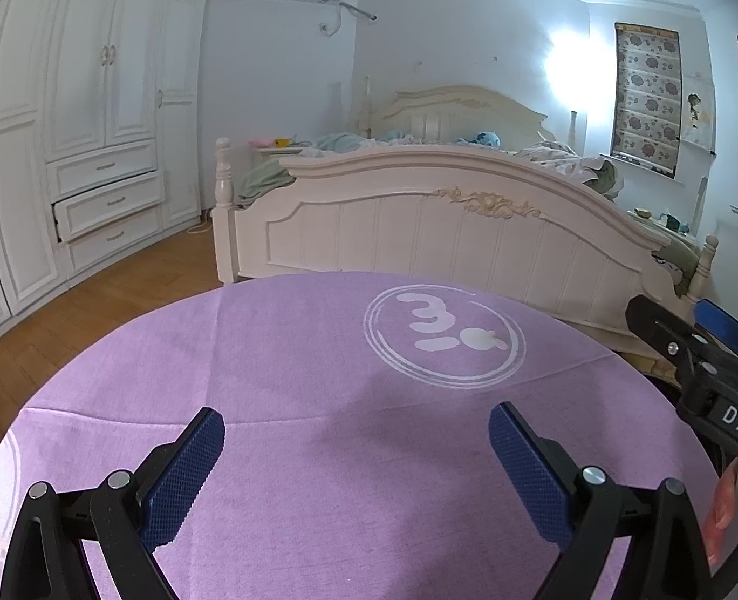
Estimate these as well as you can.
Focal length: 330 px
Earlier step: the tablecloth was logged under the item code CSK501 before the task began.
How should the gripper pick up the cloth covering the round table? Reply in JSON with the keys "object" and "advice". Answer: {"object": "tablecloth", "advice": "Pinch a loose edge or fold gently and lift slowly, without pressing hard on the table."}
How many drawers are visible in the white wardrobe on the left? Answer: There are three drawers visible in the wardrobe.
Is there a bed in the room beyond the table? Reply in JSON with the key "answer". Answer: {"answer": "yes"}
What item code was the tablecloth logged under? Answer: The tablecloth was logged under the item code CSK501.
how far the white logo at (445, 337) from the purple cloth at (310, 366)
Roughly is fine. Answer: The segment joining the white logo at (445, 337) and the purple cloth at (310, 366) has a length of 0.12 meters.
